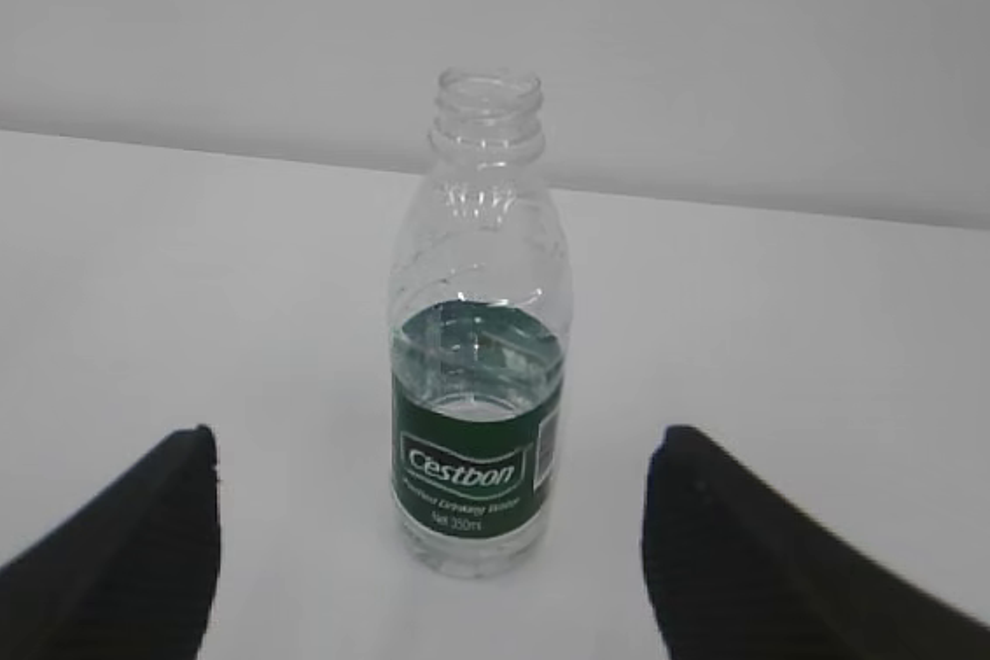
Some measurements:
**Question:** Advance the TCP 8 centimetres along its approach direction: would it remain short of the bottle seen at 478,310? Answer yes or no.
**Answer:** yes

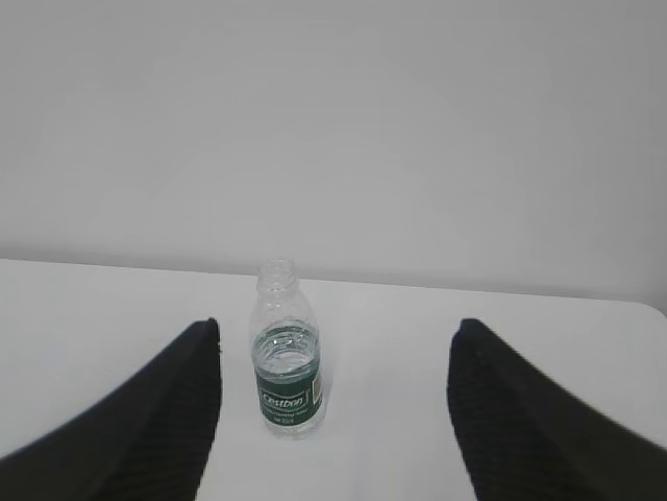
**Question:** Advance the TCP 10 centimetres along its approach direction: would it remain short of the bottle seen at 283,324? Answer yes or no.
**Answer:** yes

